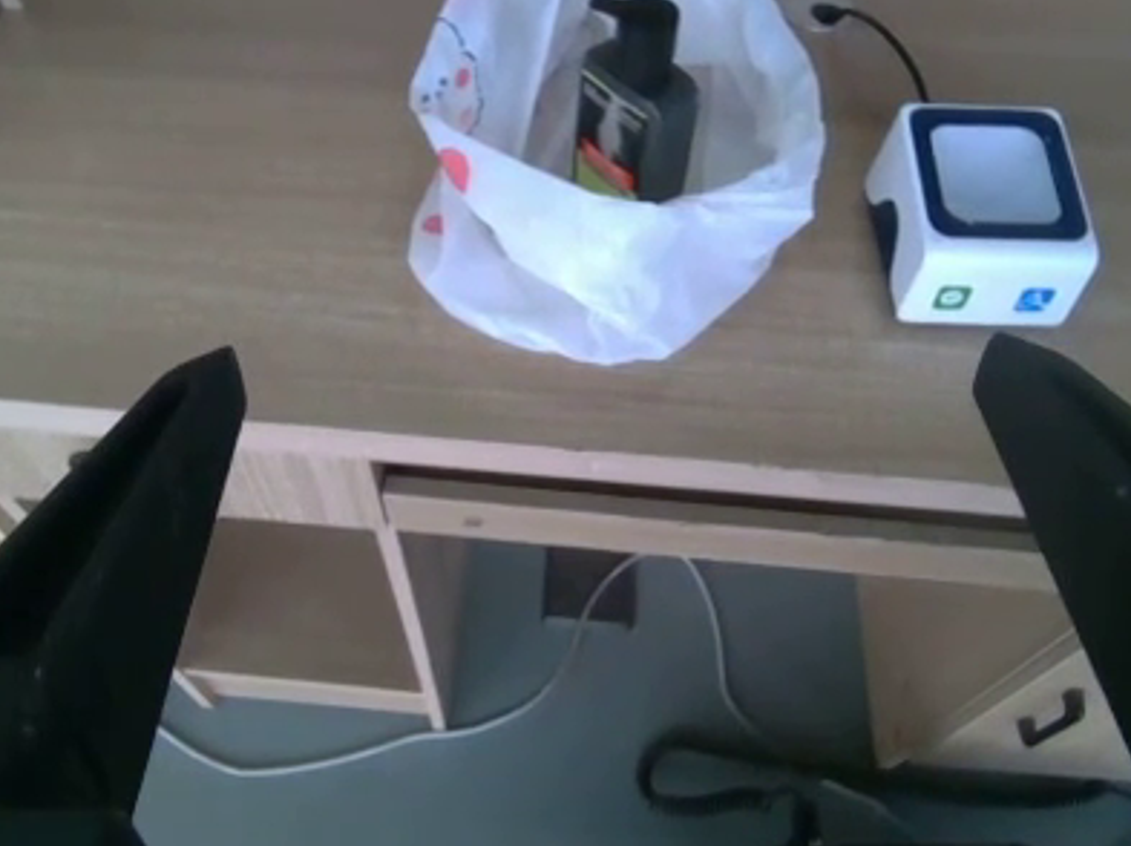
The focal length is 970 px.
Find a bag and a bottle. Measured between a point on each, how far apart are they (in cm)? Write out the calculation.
Bag: at (591, 277), depth ≈ 44.3 cm
Bottle: at (637, 113), depth ≈ 47.1 cm
Offset across the image ≈ 8.8 cm
Depth offset = 47.1 − 44.3 = 2.8 cm
Distance = √(offset across the image² + depth offset²) = √(8.8² + 2.8²) = 9.2 cm
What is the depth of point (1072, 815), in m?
1.00
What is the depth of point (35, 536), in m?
0.09
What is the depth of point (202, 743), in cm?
105.3
